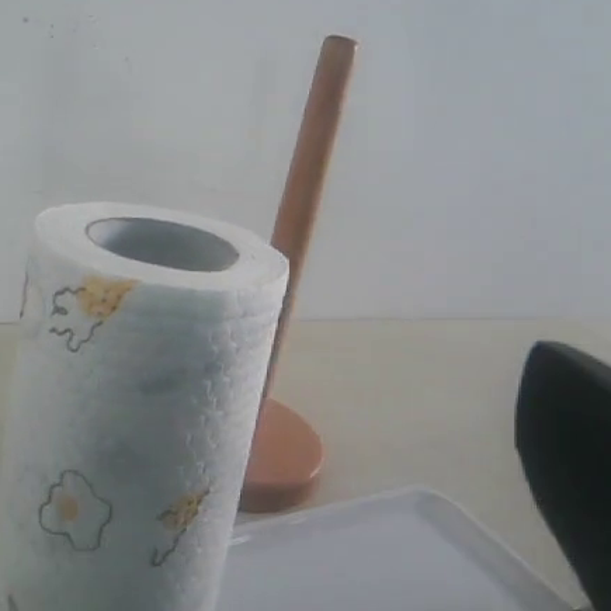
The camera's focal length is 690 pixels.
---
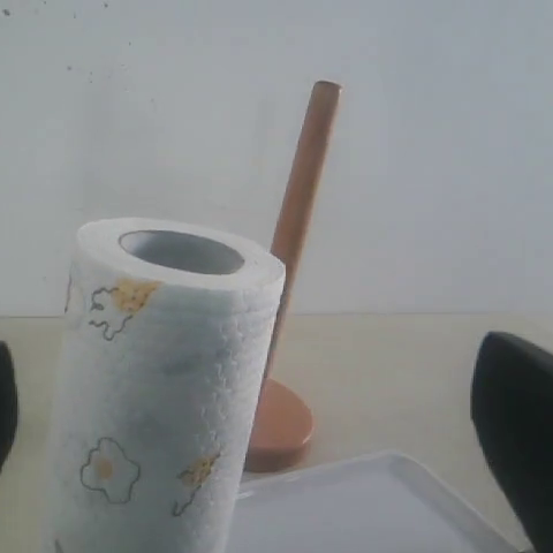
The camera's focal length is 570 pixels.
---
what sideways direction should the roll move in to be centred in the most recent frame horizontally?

right

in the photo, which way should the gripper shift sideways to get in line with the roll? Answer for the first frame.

left

